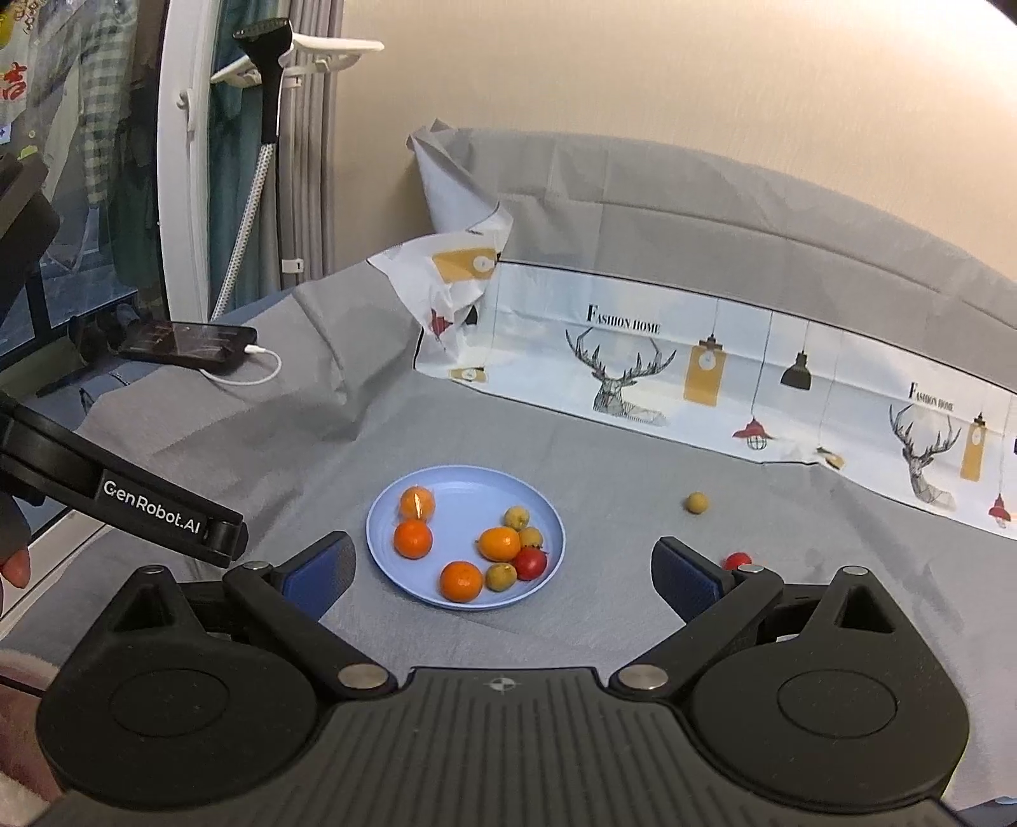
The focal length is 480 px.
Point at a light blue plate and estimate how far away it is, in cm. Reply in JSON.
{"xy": [471, 498], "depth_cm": 51.9}
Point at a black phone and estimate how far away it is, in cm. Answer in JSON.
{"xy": [213, 348], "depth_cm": 41.0}
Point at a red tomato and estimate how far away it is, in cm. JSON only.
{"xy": [531, 561], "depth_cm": 43.0}
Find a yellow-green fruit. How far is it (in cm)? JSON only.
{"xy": [499, 578], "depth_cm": 41.1}
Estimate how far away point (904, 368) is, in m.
0.61
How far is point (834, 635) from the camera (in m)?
0.06
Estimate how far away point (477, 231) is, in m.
0.74
